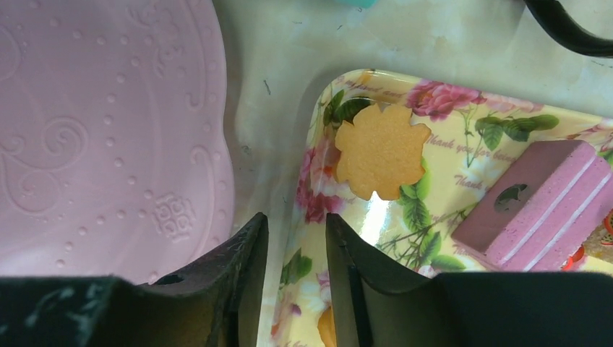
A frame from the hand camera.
Operator: Is less or more of the pink cake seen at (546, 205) found on the photo's right half than on its left half?
Robot: more
Operator: If arms enter from the left and right edges of the photo and the nearer arm always does the grasp, should the right arm take the pink cake?
Robot: yes
Operator: If an object sitting exactly at the photo's centre swapped places with the floral tray seen at (486, 124), which way would the floral tray seen at (486, 124) move, right or left?
Robot: left
